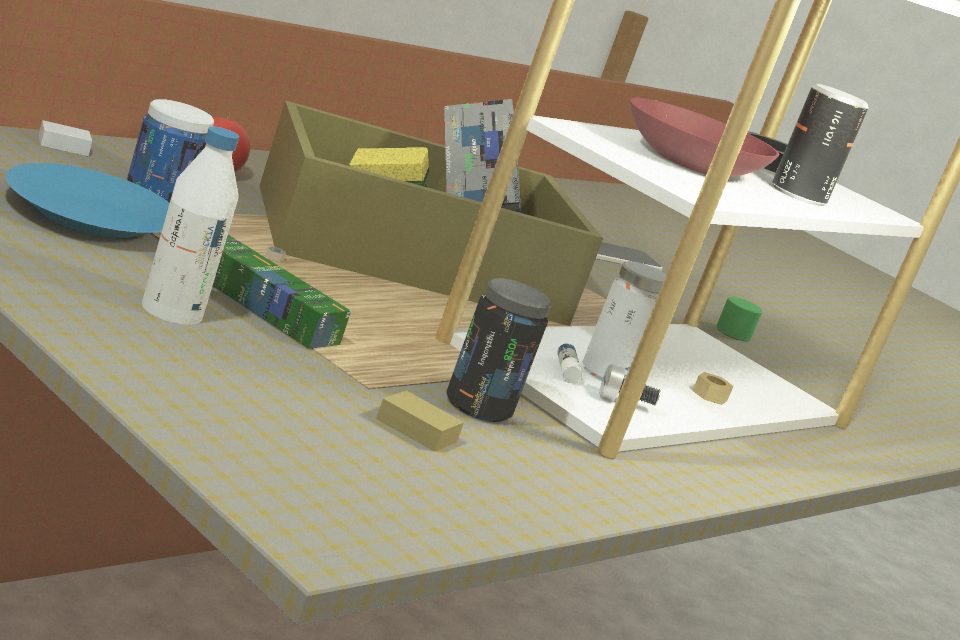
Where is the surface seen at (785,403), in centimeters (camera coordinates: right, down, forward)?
(37.2, 10.2, 183.0)

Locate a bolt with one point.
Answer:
[615, 382]

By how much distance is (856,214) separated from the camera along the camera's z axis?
1706mm

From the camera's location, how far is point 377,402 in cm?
144.8

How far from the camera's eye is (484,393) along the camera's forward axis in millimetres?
1480

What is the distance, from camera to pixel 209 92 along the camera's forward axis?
216.7cm

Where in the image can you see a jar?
(499, 350)

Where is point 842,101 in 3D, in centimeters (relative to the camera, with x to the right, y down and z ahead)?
(39.2, -23.6, 162.5)

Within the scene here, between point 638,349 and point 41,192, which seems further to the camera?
point 41,192

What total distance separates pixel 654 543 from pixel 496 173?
1.443 ft

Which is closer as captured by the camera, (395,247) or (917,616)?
(395,247)

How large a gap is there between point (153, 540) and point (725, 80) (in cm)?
224.0

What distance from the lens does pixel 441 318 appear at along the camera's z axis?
173.8 cm

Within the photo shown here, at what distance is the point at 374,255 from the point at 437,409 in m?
0.406

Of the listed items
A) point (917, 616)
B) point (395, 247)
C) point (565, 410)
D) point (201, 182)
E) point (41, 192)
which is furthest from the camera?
point (917, 616)

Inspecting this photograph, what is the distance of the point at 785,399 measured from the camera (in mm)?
1845

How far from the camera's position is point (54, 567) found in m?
2.385

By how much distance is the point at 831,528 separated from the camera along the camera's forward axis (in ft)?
12.151

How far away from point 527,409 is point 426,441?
0.203 metres
